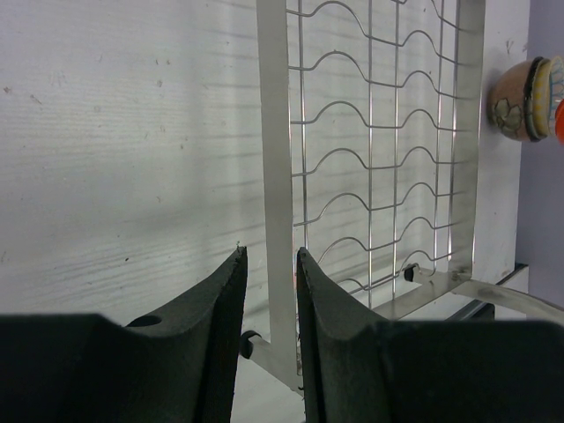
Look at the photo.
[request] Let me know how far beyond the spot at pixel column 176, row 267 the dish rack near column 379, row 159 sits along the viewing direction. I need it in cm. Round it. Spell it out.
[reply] fourteen centimetres
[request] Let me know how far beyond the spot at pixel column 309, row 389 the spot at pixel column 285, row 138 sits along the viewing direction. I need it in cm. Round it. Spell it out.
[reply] thirteen centimetres
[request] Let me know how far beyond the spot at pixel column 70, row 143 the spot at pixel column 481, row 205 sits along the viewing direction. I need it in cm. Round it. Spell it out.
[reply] thirty-nine centimetres
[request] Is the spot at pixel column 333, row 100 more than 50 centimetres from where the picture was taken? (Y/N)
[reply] N
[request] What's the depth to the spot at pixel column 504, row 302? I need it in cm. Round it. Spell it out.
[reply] thirty-six centimetres
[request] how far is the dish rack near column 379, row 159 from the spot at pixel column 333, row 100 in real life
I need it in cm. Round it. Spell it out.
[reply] ten centimetres
